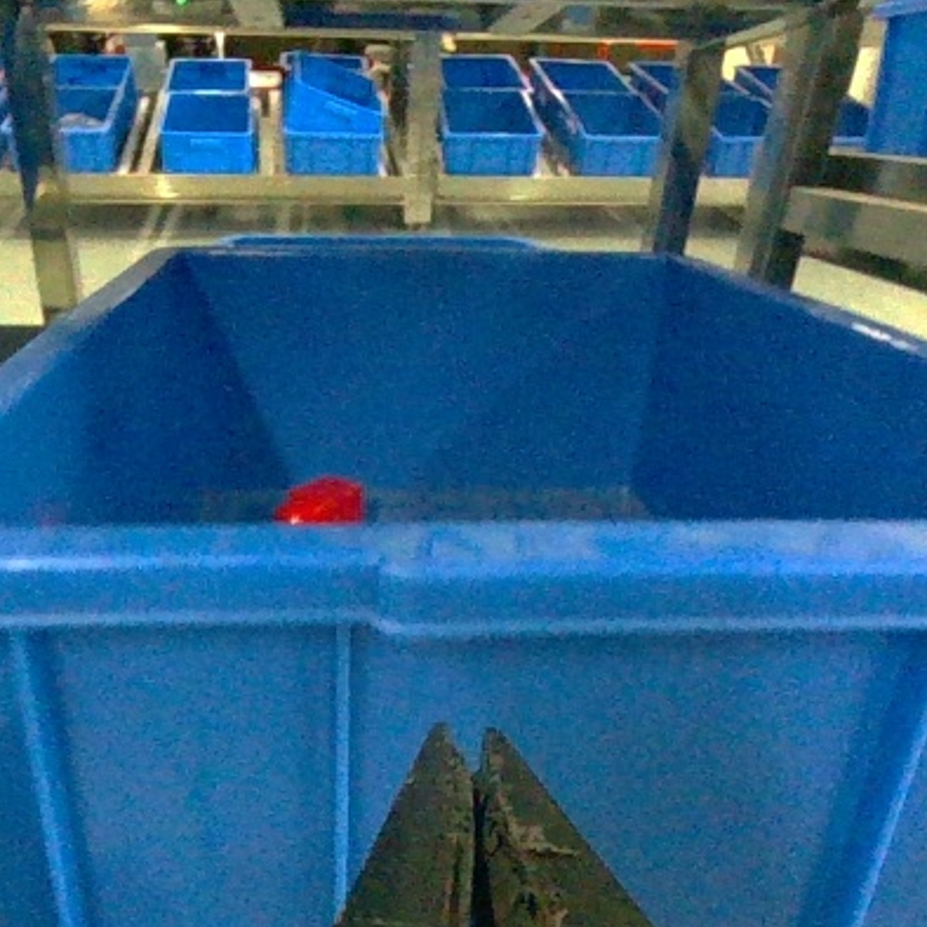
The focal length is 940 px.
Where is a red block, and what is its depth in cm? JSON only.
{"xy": [318, 499], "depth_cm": 60.4}
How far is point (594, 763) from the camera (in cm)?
21.8
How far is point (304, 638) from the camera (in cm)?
19.6
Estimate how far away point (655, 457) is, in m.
0.64
